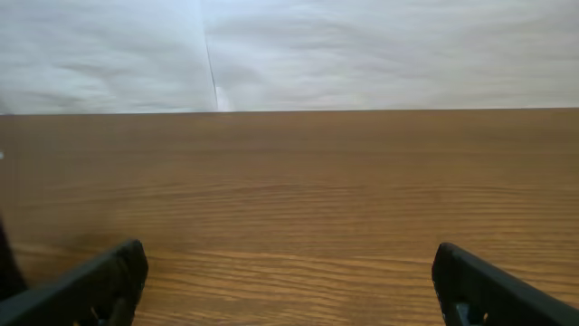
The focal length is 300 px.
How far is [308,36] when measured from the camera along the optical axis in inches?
21.67

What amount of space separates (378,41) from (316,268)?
0.436m

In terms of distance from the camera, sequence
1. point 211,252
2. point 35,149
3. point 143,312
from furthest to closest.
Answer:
point 35,149
point 211,252
point 143,312

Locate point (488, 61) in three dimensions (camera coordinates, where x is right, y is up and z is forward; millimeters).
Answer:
(371, 194, 544)

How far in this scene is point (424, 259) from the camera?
0.301 m

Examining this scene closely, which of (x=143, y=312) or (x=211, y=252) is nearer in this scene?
(x=143, y=312)

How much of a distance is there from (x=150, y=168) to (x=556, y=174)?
59.8cm

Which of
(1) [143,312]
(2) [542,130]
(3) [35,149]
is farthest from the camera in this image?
(3) [35,149]

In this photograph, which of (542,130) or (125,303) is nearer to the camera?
(125,303)

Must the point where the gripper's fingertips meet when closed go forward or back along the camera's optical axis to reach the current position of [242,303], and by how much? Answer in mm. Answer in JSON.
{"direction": "forward", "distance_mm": 170}

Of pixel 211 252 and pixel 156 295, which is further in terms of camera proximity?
pixel 211 252

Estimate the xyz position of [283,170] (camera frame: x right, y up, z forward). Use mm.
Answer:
(-7, -7, 450)

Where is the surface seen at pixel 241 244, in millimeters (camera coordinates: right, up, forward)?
(-53, -87, 332)

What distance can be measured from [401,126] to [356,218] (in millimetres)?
270

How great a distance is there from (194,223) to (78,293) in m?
0.307

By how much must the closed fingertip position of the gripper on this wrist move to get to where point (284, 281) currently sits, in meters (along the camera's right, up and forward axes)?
(-0.004, -0.081, 0.189)

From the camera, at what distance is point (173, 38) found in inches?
22.79

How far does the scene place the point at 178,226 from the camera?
1.187ft

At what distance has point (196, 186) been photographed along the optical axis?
1.403ft

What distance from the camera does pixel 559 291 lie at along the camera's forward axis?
0.867 ft

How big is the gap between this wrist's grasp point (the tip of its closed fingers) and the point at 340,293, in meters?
0.201

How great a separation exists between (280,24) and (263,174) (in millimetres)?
290

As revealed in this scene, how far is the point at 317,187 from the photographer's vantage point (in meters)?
0.411

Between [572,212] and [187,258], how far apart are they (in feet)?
1.457

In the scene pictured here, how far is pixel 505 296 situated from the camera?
6.8 centimetres

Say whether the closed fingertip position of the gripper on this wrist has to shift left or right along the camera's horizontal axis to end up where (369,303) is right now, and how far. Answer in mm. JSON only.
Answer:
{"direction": "right", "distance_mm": 73}

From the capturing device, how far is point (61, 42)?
60.7 cm
